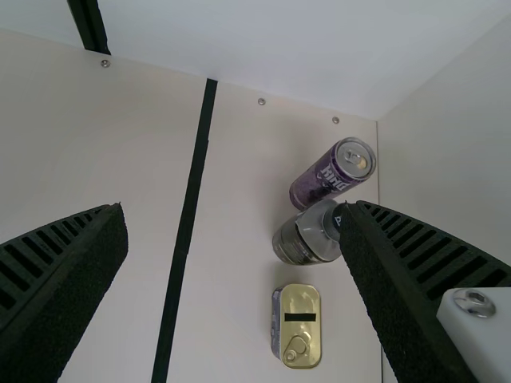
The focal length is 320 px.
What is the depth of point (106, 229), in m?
0.095
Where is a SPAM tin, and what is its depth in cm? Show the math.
Position in the image: (299, 324)
Opposite edges: (272, 326), (321, 326)
Span in the image = 321 - 272 = 49 px
Physical span ≈ 6.3 cm
Depth = focal length × physical span / span in the image = 320 × 6.3 / 49 = 41.1 cm
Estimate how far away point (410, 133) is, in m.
0.496
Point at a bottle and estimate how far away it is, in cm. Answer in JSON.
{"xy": [296, 241], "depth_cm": 37.5}
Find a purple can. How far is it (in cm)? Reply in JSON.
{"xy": [324, 179], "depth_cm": 39.1}
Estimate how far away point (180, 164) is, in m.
0.470
